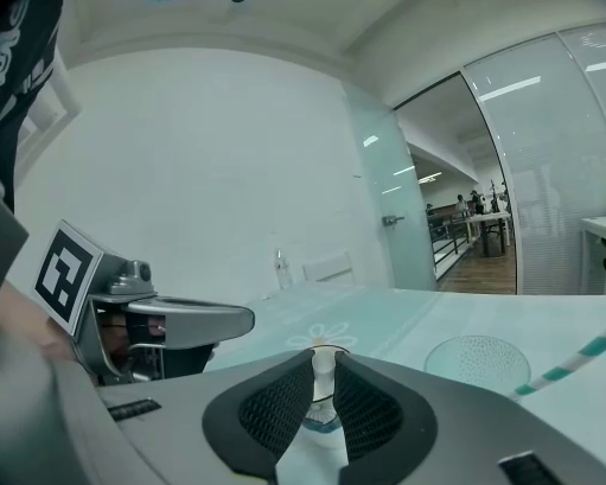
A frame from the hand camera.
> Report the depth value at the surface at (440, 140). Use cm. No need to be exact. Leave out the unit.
254
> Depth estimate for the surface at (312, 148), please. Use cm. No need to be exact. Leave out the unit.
115
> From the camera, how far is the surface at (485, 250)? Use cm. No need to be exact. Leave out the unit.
236
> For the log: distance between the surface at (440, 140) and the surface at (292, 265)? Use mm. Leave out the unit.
3640
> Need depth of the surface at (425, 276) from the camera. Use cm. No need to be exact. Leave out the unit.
149
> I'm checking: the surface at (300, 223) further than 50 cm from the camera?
yep
